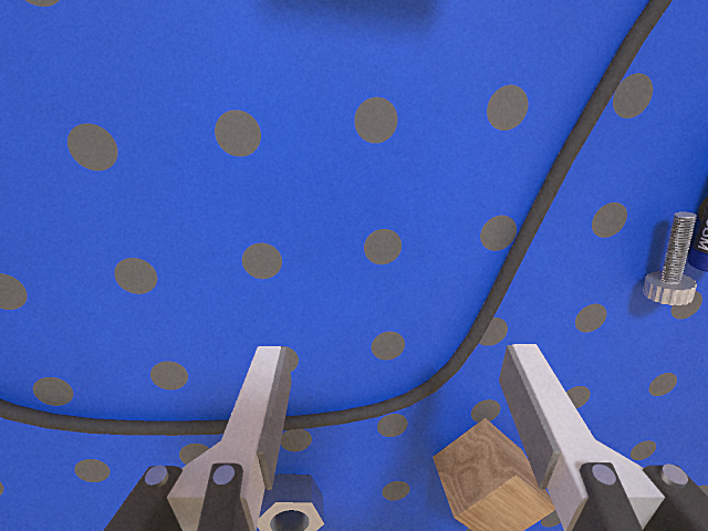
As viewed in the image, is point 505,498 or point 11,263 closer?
point 11,263

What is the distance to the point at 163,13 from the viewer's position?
0.439ft

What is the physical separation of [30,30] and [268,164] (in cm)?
8.4

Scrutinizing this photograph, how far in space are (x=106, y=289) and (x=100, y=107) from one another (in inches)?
2.82

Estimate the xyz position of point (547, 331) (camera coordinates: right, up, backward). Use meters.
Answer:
(0.097, -0.033, -0.206)

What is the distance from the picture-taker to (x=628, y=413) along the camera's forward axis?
0.237m

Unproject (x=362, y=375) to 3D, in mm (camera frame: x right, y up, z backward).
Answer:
(4, -55, -204)

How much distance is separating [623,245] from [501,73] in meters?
0.101

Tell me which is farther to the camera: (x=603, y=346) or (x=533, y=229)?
(x=603, y=346)

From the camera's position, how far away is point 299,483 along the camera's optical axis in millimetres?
221

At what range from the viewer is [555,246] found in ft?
0.612

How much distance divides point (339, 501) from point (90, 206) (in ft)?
0.666

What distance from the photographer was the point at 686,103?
166mm

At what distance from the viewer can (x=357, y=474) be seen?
23.2cm

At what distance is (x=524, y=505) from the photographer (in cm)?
20.0

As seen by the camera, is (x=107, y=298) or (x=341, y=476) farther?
(x=341, y=476)

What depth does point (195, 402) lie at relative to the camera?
0.198 m

